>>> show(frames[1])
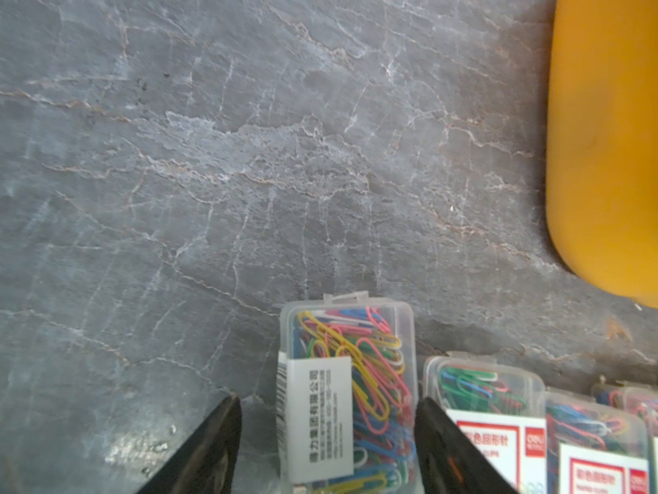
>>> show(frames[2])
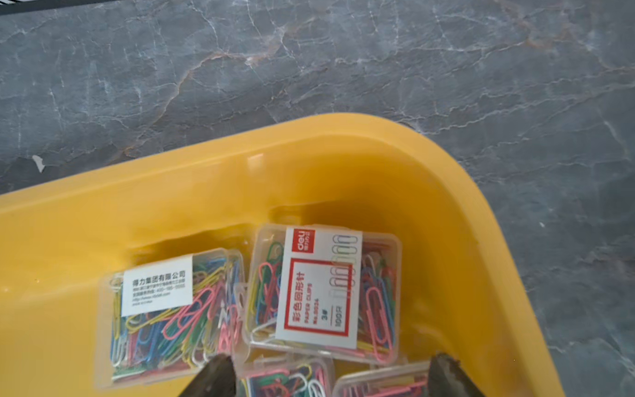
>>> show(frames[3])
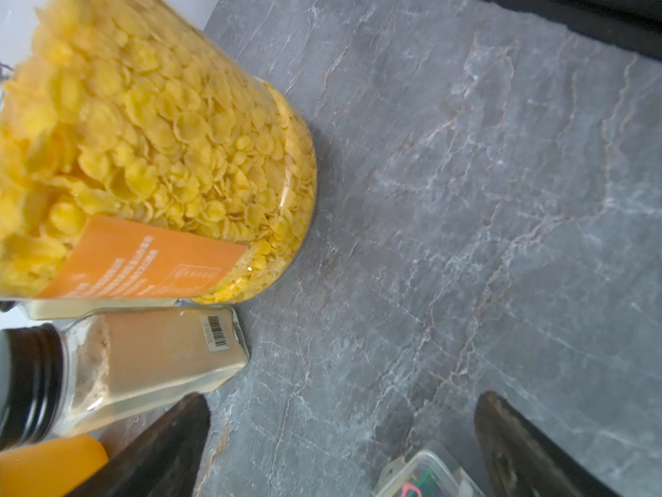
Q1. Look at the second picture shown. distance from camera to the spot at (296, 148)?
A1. Maybe 0.113 metres.

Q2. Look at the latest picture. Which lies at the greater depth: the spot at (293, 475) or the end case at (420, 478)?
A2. That would be the spot at (293, 475).

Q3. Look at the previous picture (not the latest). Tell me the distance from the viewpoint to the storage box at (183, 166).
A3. 0.112 metres, roughly.

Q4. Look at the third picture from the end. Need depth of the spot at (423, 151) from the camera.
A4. About 0.151 metres.

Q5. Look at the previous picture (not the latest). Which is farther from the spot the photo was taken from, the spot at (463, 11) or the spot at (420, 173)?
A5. The more distant is the spot at (463, 11).

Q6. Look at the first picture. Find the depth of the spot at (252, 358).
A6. The spot at (252, 358) sits about 0.114 metres away.

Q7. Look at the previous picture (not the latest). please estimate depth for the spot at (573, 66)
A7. 0.170 metres from the camera.

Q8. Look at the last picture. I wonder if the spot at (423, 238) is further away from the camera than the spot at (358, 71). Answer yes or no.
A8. No

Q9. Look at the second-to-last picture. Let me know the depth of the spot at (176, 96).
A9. Estimated at 0.210 metres.

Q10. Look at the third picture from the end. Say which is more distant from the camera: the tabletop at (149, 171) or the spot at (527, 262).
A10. The farther one is the spot at (527, 262).

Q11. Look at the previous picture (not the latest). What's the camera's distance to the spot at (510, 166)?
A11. About 0.163 metres.

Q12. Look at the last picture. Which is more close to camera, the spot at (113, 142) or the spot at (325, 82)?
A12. That would be the spot at (113, 142).

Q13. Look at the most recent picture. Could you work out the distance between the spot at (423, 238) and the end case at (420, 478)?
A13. About 0.103 metres.

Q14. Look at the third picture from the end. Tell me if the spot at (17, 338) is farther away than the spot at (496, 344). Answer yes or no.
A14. No

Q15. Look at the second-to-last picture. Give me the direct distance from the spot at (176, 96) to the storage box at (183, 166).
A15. About 0.120 metres, straight-line.

